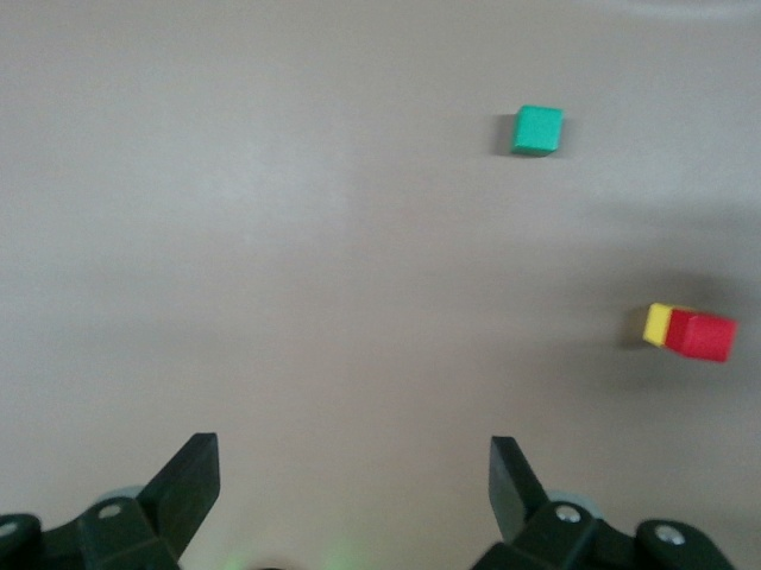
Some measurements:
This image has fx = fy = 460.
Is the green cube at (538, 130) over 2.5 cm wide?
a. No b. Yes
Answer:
b. Yes
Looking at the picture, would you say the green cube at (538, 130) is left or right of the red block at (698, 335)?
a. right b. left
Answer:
b. left
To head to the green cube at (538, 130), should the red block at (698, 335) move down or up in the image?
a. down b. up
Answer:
b. up
